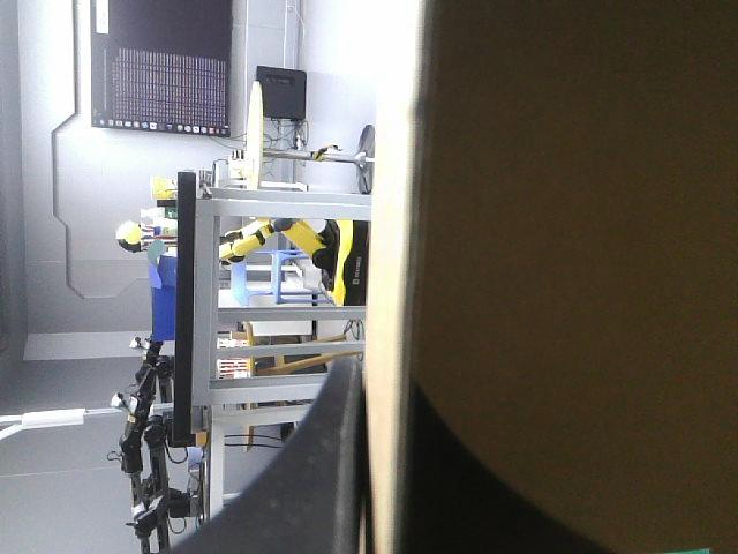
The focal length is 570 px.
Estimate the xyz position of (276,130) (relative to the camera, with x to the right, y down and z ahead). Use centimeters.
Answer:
(-85.6, -114.0, 553.6)

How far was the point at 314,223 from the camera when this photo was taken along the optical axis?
3643mm

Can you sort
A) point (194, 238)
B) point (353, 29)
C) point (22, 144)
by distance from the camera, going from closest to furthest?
point (194, 238) < point (353, 29) < point (22, 144)

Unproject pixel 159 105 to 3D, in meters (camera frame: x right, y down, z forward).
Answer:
(-1.962, -1.370, 5.502)

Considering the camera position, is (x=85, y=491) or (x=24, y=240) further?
(x=24, y=240)

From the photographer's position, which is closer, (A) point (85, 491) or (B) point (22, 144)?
(A) point (85, 491)

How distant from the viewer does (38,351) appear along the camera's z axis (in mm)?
5426

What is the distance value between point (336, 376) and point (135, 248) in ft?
10.698

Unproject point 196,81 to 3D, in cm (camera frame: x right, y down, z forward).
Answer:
(-162.2, -161.7, 554.6)

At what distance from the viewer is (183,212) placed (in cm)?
152.2

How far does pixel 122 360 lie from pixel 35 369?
726 mm

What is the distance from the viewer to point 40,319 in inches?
221.17

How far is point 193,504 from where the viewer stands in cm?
205.2

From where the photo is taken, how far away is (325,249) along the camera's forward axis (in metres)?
3.481

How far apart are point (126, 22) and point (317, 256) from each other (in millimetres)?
3365

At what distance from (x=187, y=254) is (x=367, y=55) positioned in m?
2.384

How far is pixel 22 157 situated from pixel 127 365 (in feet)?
7.008

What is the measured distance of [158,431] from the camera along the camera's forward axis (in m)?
1.731

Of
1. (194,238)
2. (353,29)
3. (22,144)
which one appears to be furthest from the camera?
(22,144)

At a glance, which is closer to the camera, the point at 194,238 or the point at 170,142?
the point at 194,238

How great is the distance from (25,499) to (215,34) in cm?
416.4

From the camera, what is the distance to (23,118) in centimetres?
521.9

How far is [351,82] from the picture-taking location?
3898mm
